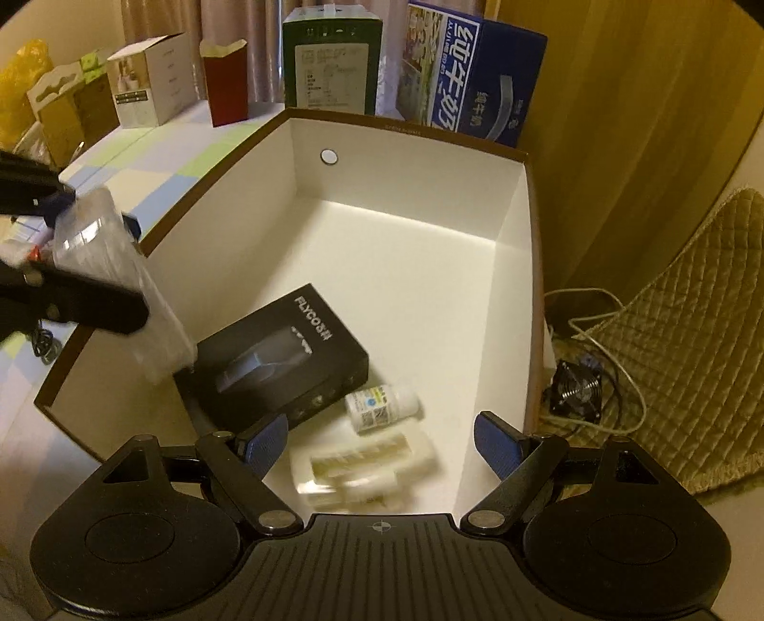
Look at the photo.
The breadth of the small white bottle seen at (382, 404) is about 0.028 m.
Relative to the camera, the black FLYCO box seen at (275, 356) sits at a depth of 0.232 m.
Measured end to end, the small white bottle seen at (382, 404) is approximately 0.049 m.
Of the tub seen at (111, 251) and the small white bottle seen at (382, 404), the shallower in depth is the tub.
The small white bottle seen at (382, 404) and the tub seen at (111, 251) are 0.188 m apart.
